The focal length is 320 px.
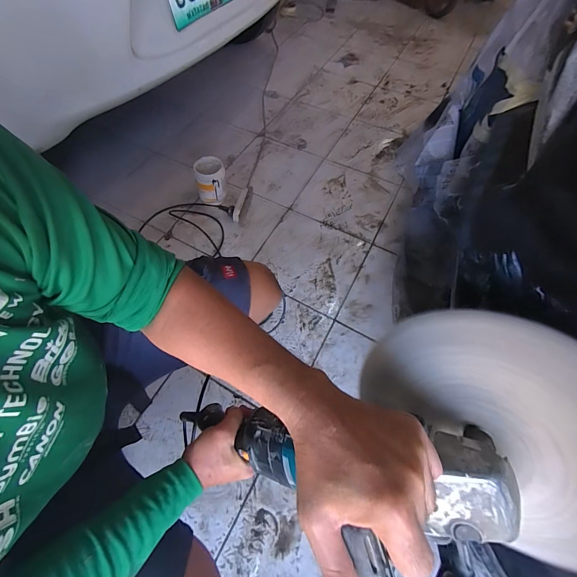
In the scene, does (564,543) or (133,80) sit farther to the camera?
(133,80)

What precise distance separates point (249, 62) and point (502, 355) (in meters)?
1.667

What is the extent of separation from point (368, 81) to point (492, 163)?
1270mm

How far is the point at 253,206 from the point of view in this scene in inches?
41.53

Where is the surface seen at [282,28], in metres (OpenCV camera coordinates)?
(-0.040, -1.429, 1.622)

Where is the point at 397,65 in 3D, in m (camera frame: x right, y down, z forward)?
(0.522, -1.095, 1.513)

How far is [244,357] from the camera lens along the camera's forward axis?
30.2 cm

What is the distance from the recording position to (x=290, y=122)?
1.279m

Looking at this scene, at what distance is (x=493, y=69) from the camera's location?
58.6 centimetres

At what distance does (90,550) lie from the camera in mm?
334

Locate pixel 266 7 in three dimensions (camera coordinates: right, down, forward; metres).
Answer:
(-0.079, -0.968, 1.006)

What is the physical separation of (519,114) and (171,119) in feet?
3.577

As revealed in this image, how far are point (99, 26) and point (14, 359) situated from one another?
2.542ft

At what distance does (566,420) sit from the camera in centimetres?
29.5

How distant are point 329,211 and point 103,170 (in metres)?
0.822

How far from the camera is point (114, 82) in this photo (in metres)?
0.732

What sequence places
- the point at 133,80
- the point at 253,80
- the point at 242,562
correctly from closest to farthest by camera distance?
the point at 242,562, the point at 133,80, the point at 253,80

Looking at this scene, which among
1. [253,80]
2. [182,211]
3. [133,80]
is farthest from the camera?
[253,80]

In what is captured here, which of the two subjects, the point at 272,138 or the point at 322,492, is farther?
the point at 272,138

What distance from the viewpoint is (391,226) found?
105.1cm

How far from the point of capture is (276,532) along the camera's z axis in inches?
26.34

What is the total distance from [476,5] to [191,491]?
2.626 meters

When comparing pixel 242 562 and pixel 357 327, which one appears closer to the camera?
pixel 242 562
